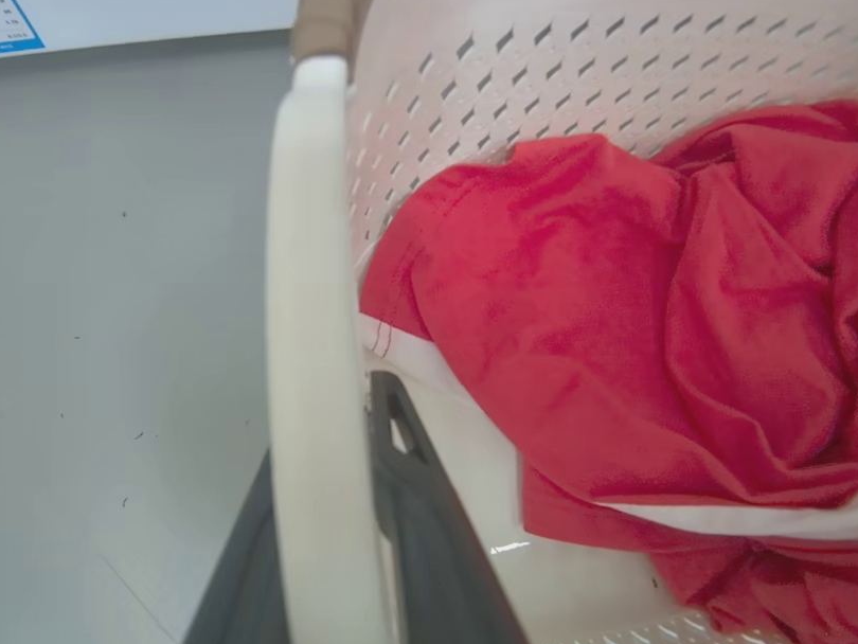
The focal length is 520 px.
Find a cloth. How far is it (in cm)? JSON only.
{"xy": [727, 318], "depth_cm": 17.7}
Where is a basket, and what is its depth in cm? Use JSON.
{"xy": [524, 40], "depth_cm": 16.6}
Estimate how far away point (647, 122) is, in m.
0.202
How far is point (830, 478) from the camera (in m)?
0.162
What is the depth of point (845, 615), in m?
0.156
